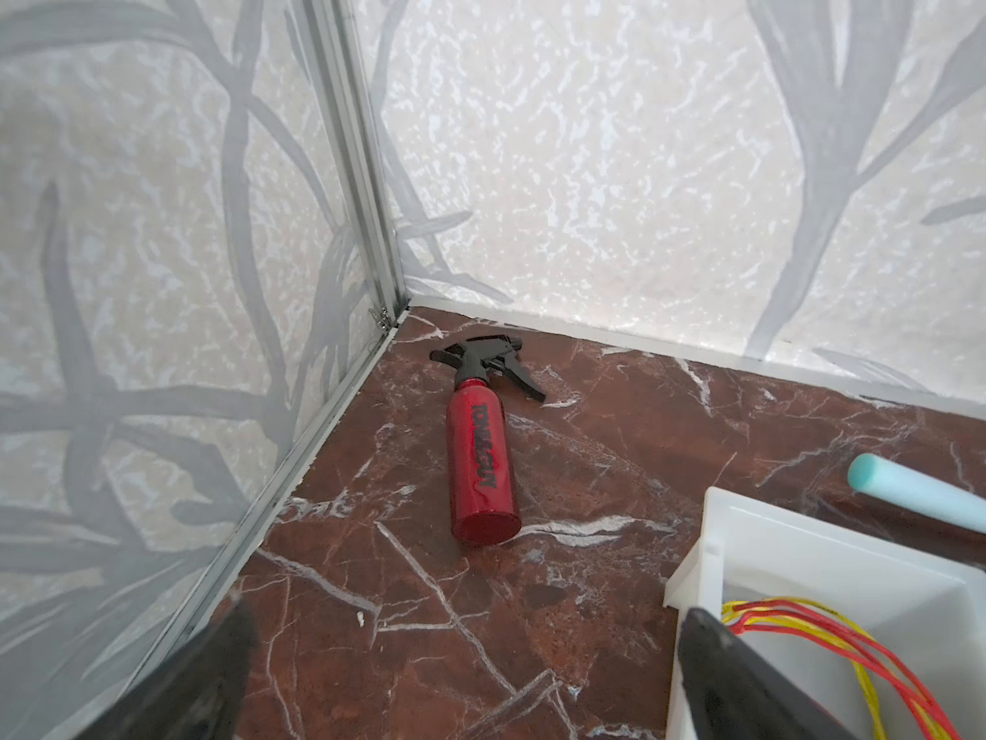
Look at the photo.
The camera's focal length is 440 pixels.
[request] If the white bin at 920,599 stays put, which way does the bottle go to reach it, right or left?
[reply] right
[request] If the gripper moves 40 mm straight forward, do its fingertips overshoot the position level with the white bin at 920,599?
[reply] no
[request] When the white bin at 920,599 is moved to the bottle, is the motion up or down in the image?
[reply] up
